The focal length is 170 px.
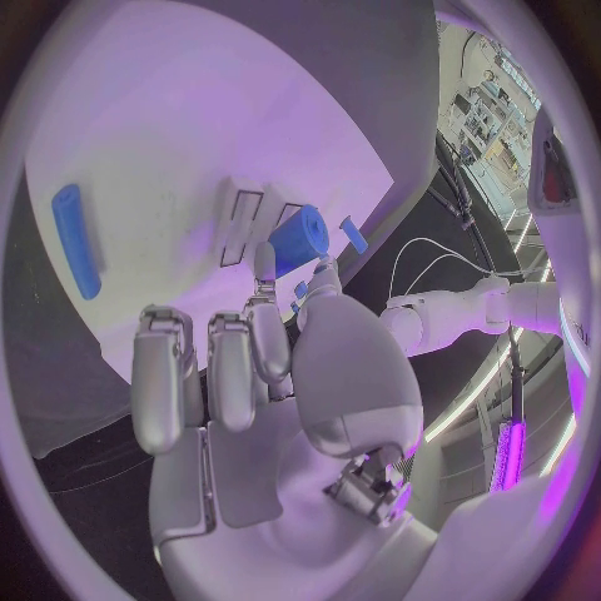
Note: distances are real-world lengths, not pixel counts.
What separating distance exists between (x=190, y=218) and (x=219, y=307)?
11.0 cm

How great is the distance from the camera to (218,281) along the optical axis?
153 millimetres

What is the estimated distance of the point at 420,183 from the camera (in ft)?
1.158

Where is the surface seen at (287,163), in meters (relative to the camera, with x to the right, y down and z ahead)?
(-0.005, -0.078, 0.106)

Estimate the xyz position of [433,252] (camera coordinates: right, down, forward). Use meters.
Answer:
(0.548, -0.149, 0.522)

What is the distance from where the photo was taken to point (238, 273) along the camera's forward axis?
167 mm

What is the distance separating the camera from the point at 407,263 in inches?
23.09

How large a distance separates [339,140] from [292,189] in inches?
2.13

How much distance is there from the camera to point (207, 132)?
61 millimetres

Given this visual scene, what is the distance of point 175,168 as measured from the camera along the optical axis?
0.207 ft

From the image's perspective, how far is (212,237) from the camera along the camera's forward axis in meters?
0.112

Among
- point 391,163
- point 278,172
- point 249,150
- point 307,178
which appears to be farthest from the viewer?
point 391,163

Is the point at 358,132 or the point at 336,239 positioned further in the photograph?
the point at 336,239

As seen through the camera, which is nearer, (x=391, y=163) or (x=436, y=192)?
(x=391, y=163)

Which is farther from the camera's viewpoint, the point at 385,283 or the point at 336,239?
the point at 385,283

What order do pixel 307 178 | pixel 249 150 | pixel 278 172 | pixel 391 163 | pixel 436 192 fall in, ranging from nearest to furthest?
pixel 249 150 → pixel 278 172 → pixel 307 178 → pixel 391 163 → pixel 436 192

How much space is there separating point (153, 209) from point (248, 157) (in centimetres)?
6.0

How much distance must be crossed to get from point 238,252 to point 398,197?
37.6 centimetres

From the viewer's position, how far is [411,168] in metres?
0.246

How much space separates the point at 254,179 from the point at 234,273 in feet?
0.272

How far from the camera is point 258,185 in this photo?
100 millimetres

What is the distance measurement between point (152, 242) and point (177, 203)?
1.03 inches

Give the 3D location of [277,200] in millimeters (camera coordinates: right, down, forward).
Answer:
(-12, -54, 108)
